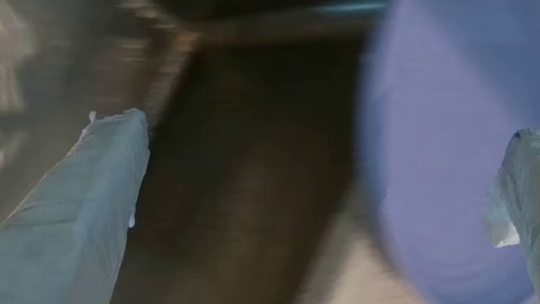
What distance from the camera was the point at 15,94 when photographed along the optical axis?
0.354 metres

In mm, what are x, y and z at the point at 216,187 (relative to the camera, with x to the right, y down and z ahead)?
(-34, 23, 331)

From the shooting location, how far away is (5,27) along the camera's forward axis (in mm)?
346

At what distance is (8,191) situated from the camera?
35.8cm

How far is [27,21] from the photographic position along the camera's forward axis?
35.4 centimetres

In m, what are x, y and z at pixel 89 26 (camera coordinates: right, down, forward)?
(-0.133, -0.092, 0.381)

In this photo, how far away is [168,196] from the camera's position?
346mm

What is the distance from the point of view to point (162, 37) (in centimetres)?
41.4

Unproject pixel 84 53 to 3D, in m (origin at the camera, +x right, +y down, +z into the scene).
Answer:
(-0.136, -0.072, 0.380)

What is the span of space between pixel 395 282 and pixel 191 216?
0.141 metres

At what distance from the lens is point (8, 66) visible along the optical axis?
34.9 centimetres

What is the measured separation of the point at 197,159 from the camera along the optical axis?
34.1 centimetres

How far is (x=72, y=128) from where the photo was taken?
380 millimetres
